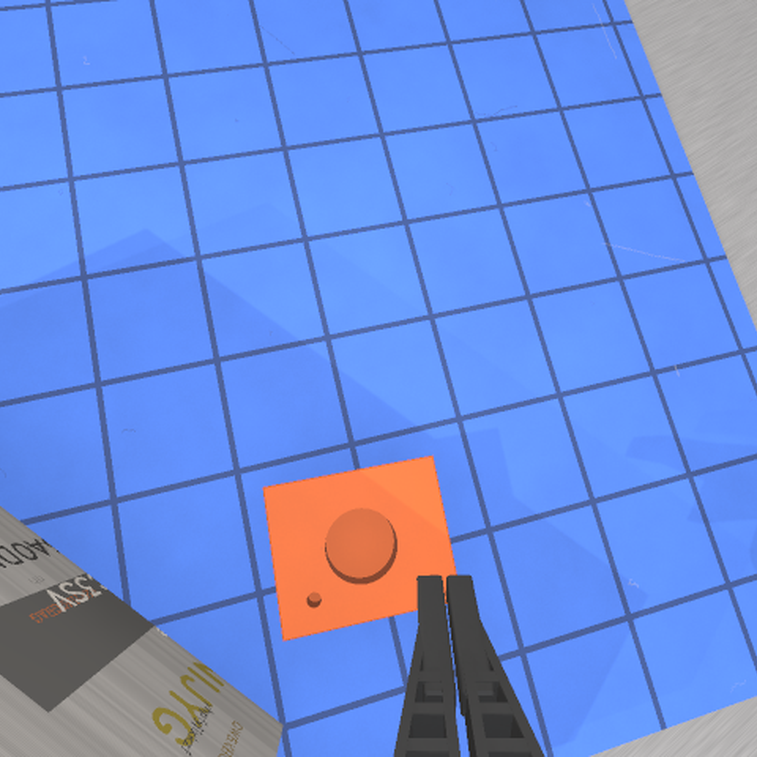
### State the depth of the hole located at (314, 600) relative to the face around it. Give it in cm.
0.8 cm.

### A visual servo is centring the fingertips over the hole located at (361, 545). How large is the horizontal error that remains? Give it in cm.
1.7 cm.

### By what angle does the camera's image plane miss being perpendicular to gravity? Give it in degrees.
13°.

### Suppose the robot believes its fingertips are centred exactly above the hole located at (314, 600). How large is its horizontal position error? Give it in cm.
3.7 cm.

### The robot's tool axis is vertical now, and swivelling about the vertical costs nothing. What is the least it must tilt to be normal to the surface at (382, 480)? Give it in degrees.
0°.

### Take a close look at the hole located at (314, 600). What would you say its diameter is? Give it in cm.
0.5 cm.

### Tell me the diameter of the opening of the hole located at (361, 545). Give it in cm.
2.6 cm.

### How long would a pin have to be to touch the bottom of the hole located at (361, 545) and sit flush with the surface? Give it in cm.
1.1 cm.

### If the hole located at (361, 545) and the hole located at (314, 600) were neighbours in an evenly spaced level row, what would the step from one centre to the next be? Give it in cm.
2.4 cm.

